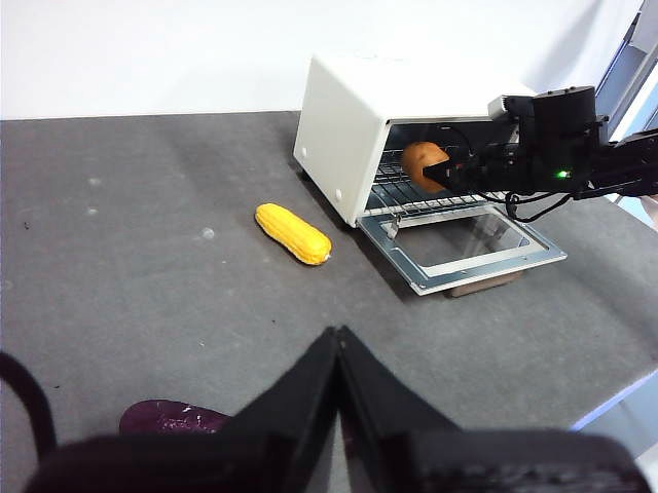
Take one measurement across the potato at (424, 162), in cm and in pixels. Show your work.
Real size: about 6.6 cm
Edges: (420, 185), (428, 142)
Size in the image = sqrt((428 - 420)^2 + (185 - 142)^2) = 44 px
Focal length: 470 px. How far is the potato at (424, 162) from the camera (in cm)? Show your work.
Depth = focal length * real size / size in the image = 470 * 6.6 / 44 = 70.5 cm
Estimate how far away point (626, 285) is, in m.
0.767
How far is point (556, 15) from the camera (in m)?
1.222
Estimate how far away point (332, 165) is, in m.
0.683
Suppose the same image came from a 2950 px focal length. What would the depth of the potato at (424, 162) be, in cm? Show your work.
Depth = focal length * real size / size in the image = 2950 * 6.6 / 44 = 442.5 cm
